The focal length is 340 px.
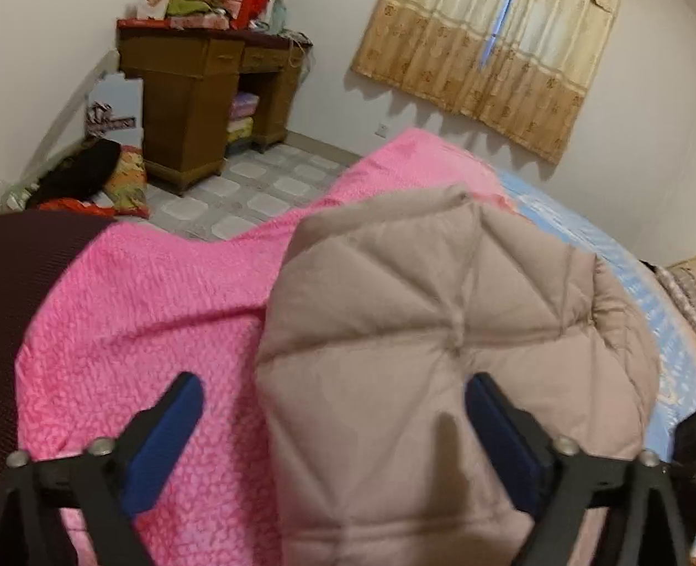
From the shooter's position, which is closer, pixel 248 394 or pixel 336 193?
pixel 248 394

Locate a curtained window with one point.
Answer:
(501,22)

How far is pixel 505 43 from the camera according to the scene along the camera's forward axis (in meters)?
1.46

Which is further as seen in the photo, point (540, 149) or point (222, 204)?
point (540, 149)

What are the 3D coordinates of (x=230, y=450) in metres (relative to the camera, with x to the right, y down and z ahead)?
(-0.063, 0.091, 0.159)

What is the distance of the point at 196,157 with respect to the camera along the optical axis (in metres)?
1.32

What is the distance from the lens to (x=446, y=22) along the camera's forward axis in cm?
149.2

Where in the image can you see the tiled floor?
(253, 193)

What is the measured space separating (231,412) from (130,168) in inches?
53.26

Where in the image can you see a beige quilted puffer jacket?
(430, 359)

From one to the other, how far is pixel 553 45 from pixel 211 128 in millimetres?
2004

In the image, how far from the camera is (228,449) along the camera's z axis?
16.0 cm

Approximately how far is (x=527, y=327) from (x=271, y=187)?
5.473 feet

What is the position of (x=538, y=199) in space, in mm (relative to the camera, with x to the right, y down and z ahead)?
(703, -303, 1068)

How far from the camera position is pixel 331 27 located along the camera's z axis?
1.69 meters

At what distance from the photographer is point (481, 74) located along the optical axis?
1617mm

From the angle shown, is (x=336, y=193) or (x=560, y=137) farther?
(x=560, y=137)

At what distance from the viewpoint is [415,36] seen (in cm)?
159.1

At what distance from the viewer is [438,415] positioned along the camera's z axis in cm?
11.8

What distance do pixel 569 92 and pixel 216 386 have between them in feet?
7.57

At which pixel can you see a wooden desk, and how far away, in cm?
[209,88], 112.7 cm
